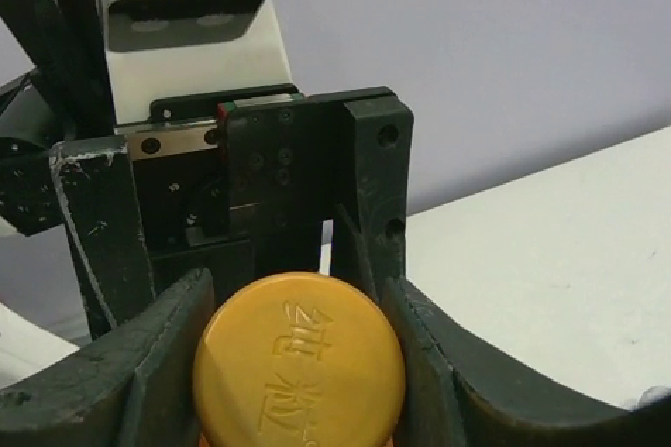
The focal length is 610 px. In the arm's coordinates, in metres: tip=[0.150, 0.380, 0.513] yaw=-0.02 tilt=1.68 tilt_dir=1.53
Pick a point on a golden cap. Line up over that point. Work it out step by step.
Golden cap: pixel (298, 361)
Going straight down, the gripper lands: below the image
Offset right in the image ≈ 0.004 m
Offset up in the image ≈ -0.032 m (measured in the arm's xy plane; from this camera angle, the point appears above the landing spot)
Image right, in the arm's axes = (cos(yaw), sin(yaw)) = (cos(-0.02), sin(-0.02)) = (1.000, -0.020)
Image up, in the arm's axes = (-sin(yaw), cos(yaw)) = (0.020, 1.000)
Move = offset right * image right + offset up * image up = 0.004 * (1.000, -0.020) + (-0.032) * (0.020, 1.000) = (0.003, -0.032) m
New position = tip + move = (0.150, 0.380) + (0.003, -0.032) = (0.153, 0.348) m
Distance to move = sqrt(0.003^2 + (-0.032)^2) = 0.032 m
Lined up before moving (within 0.02 m)? 0.032 >= 0.02, so no
